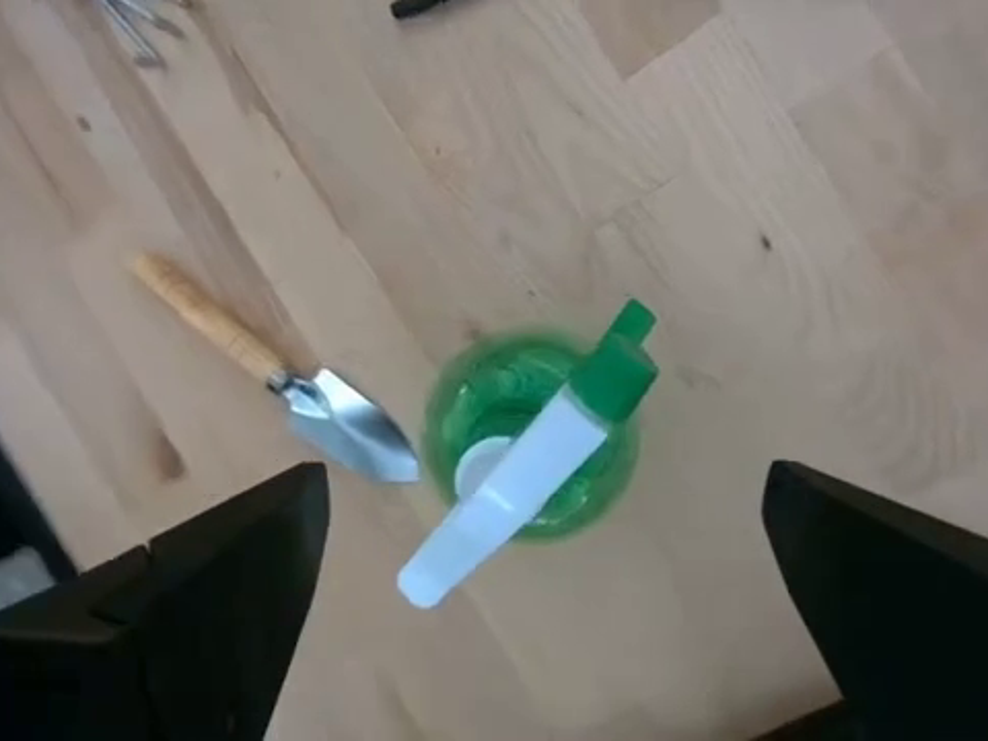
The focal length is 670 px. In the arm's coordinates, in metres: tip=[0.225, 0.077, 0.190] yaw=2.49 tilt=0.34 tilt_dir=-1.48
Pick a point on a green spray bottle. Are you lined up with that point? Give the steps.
Green spray bottle: pixel (527, 453)
Going straight down, the gripper lands at: (572, 429)
Offset right in the image: about -0.011 m
Offset up in the image: about -0.007 m
Image right, in the arm's axes = (cos(yaw), sin(yaw)) = (cos(2.49), sin(2.49)) = (-0.795, 0.606)
Image up, in the arm's axes = (-sin(yaw), cos(yaw)) = (-0.606, -0.795)
Move = offset right * image right + offset up * image up = -0.011 * (-0.795, 0.606) + (-0.007) * (-0.606, -0.795) = (0.013, -0.001) m
Target = tip + move = (0.225, 0.077) + (0.013, -0.001) = (0.238, 0.076) m
Length of the move = sqrt(0.013^2 + (-0.001)^2) = 0.013 m
Lined up (within 0.02 m)? 0.013 < 0.02, so yes
